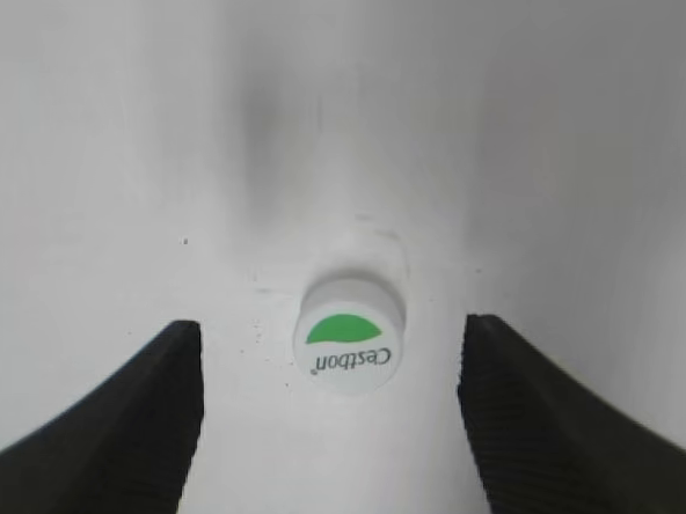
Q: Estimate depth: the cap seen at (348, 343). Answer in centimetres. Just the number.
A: 15.6
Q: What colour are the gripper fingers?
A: The gripper fingers are black.
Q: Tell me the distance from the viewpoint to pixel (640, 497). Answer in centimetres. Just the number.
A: 6.3
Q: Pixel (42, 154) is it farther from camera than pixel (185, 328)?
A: Yes
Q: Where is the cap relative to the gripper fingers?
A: The cap is between the two gripper fingers, near their tips.
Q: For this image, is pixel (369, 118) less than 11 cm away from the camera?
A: No
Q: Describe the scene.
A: A round white cap with a green shape and the word "Cestbon" is seen against a pale, whitish background. Two dark gripper fingers reach in from the lower left and lower right. The printed word appears upside down.
